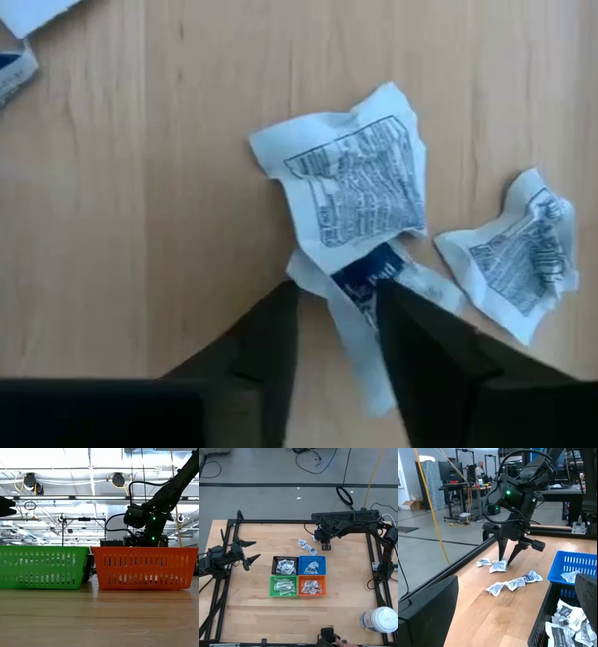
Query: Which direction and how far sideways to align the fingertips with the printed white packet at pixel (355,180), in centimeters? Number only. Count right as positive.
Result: 0.6
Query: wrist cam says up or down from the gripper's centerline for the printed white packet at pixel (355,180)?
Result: up
